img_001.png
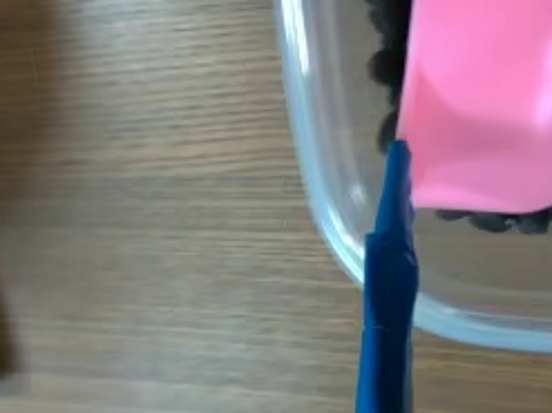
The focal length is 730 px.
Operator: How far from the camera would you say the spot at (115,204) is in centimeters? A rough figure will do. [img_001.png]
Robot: Approx. 26 cm
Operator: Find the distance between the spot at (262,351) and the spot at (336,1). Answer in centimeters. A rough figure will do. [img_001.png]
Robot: Approx. 15 cm
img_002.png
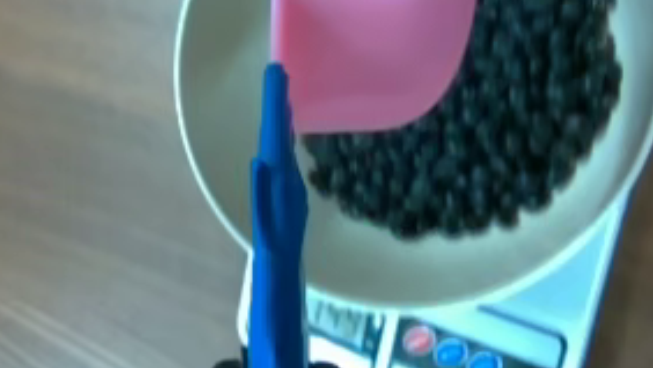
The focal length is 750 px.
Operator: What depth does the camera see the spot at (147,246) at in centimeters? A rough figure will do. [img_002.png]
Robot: Approx. 41 cm
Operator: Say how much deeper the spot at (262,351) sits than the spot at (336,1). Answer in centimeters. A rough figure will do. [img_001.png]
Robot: Approx. 12 cm
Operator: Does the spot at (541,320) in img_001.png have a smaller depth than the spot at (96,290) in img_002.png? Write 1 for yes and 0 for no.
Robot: 1
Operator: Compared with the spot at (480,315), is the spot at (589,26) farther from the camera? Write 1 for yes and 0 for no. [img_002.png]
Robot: 0
